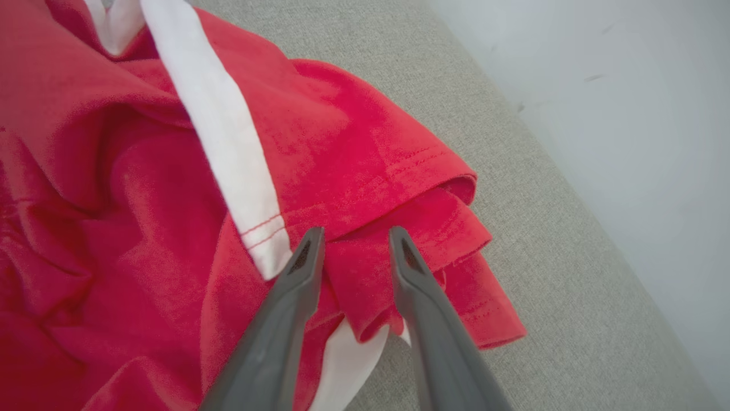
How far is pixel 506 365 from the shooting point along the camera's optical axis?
0.482 feet

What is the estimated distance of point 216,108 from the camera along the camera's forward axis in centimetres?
10.0

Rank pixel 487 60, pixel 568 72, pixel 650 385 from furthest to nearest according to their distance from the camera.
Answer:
pixel 487 60, pixel 568 72, pixel 650 385

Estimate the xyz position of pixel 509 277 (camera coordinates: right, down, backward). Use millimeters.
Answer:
(87, 45, -167)

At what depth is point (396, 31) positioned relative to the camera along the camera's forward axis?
0.218 meters

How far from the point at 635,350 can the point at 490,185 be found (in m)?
0.153

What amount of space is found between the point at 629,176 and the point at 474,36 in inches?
10.51

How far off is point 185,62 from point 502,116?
22.6cm

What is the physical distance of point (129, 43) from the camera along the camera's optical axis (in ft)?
0.397

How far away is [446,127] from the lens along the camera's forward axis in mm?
194

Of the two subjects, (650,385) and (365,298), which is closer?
(365,298)

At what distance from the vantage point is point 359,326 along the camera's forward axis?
10.7cm

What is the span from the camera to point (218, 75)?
10.4 cm

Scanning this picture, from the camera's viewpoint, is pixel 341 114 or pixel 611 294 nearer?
pixel 341 114

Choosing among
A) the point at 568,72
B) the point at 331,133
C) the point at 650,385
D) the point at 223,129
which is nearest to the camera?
the point at 223,129

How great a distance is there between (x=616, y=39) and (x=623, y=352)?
11.49 inches

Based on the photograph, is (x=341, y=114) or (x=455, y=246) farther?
(x=341, y=114)

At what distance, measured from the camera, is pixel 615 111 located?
0.962 ft

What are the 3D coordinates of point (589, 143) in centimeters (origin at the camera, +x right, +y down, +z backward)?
(27.2, -7.2, -32.7)

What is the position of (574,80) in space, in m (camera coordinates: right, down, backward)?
(0.243, -0.142, -0.314)

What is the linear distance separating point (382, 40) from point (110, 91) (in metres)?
0.172

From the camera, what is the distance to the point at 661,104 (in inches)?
10.20

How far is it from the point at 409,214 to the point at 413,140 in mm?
37
